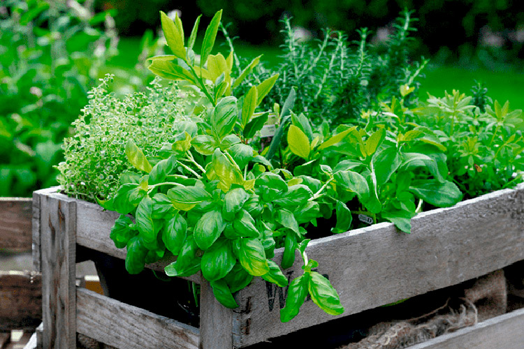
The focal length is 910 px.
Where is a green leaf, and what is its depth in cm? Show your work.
Position in the image: (209, 37)
Edges: (200, 65), (220, 10)
Size in the image = √((220 − 200)² + (65 − 10)²) = 59 px
Real size ≈ 7.6 cm
Distance from the camera = focal length × real size / size in the image = 910 × 7.6 / 59 = 117.2 cm
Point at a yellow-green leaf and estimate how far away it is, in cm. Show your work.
Position in the image: (172, 35)
Edges: (161, 11), (183, 58)
Size in the image = √((183 − 161)² + (58 − 11)²) = 52 px
Real size ≈ 6.6 cm
Distance from the camera = focal length × real size / size in the image = 910 × 6.6 / 52 = 115.5 cm
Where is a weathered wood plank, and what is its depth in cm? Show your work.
Position in the image: (100, 232)
Edges: (61, 195), (198, 282)
Size in the image = √((198 − 61)² + (282 − 195)²) = 162 px
Real size ≈ 22.2 cm
Distance from the camera = focal length × real size / size in the image = 910 × 22.2 / 162 = 124.7 cm
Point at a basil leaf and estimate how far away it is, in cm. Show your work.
Position in the image: (437, 192)
Edges: (410, 186), (461, 197)
Size in the image = √((461 − 410)² + (197 − 186)²) = 52 px
Real size ≈ 7.4 cm
Distance from the camera = focal length × real size / size in the image = 910 × 7.4 / 52 = 129.5 cm
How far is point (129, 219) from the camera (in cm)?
114.5
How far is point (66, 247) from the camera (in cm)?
128.8
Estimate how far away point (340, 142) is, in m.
1.228
